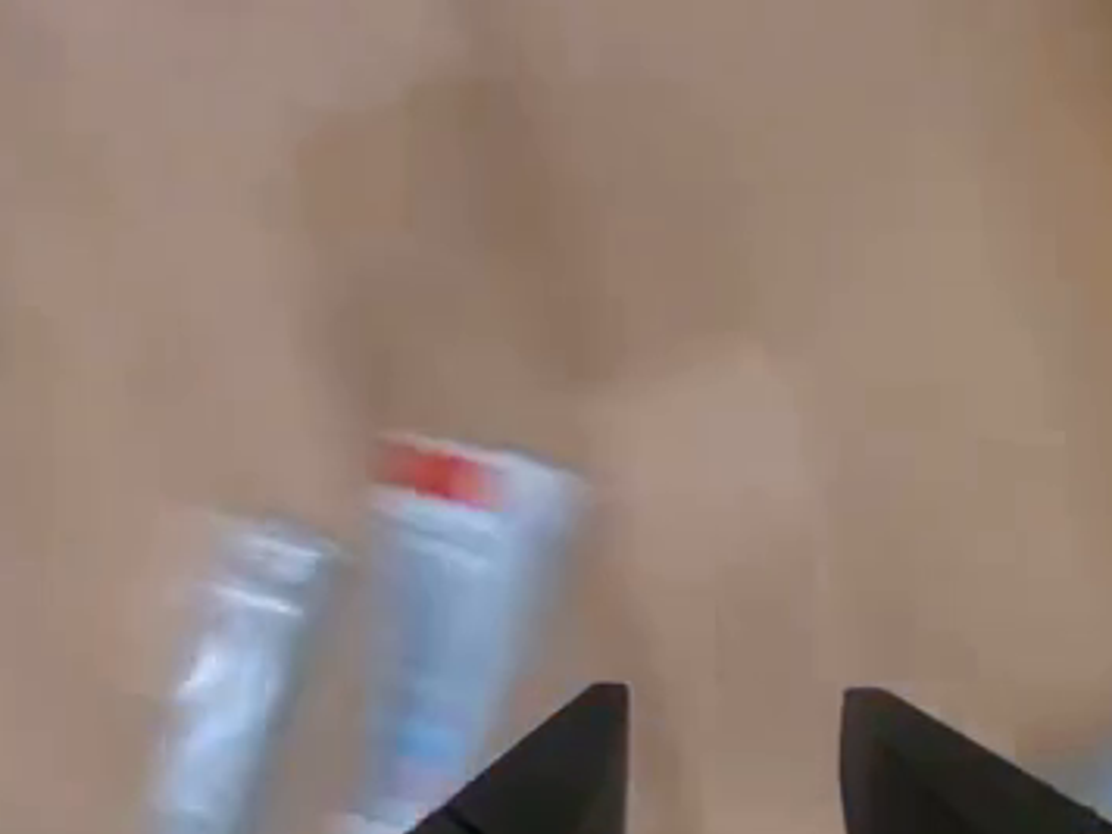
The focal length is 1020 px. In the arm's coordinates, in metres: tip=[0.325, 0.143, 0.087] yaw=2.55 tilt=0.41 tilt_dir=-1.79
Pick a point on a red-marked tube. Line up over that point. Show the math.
Red-marked tube: at (451, 620)
Where the gripper would land: (789, 649)
Error right in the image: about -0.067 m
Error up in the image: about 0.007 m
Image right, in the arm's axes = (cos(yaw), sin(yaw)) = (cos(2.55), sin(2.55)) = (-0.830, 0.558)
Image up, in the arm's axes = (-sin(yaw), cos(yaw)) = (-0.558, -0.830)
Move = error right * image right + error up * image up = -0.067 * (-0.830, 0.558) + 0.007 * (-0.558, -0.830) = (0.052, -0.043) m
New position = tip + move = (0.325, 0.143) + (0.052, -0.043) = (0.377, 0.100) m
Length of the move = sqrt(0.052^2 + (-0.043)^2) = 0.067 m
Already lined up (within 0.02 m)? 0.067 >= 0.02, so no
